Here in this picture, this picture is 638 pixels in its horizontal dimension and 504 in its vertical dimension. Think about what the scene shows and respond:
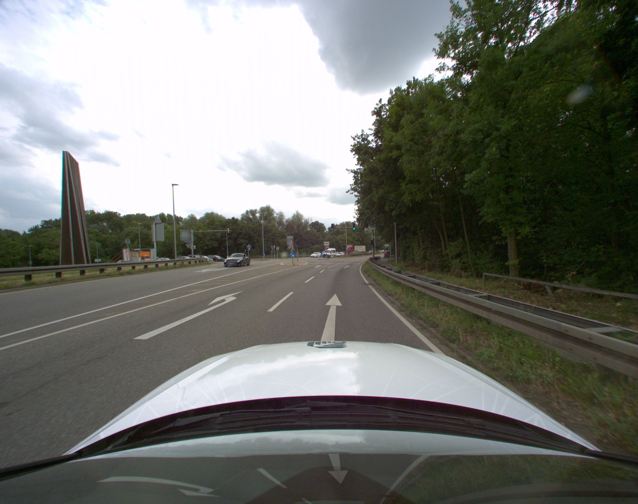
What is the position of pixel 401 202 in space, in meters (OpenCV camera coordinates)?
(4.27, -2.60, 13.08)

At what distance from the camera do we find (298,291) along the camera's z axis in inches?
377

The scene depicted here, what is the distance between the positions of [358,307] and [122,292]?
875cm

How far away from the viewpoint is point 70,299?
7.49 meters

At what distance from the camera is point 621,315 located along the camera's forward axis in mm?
4280

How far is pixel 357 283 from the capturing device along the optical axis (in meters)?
12.1

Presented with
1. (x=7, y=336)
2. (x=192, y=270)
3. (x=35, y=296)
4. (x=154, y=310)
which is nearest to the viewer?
(x=7, y=336)

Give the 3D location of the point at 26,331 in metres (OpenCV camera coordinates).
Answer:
(-5.55, 1.49, 4.46)

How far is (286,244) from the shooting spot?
7775 centimetres

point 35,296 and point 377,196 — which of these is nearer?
point 35,296

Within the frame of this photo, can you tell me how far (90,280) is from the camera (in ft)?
41.0

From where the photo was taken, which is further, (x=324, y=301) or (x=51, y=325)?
(x=324, y=301)

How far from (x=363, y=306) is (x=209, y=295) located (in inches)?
212

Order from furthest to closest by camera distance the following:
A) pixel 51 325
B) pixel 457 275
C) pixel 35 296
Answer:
1. pixel 457 275
2. pixel 35 296
3. pixel 51 325

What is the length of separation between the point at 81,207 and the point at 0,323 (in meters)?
31.2

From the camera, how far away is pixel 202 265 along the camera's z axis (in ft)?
86.9

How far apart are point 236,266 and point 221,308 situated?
19.8 meters

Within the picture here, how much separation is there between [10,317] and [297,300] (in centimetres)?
667

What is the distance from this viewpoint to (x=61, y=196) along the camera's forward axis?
2449 cm

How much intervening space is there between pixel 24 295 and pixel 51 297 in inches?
65.4

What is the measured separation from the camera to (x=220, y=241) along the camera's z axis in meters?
78.0

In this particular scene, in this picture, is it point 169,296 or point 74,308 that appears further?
point 169,296

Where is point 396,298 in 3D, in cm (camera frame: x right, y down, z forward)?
(230, 147, 750)
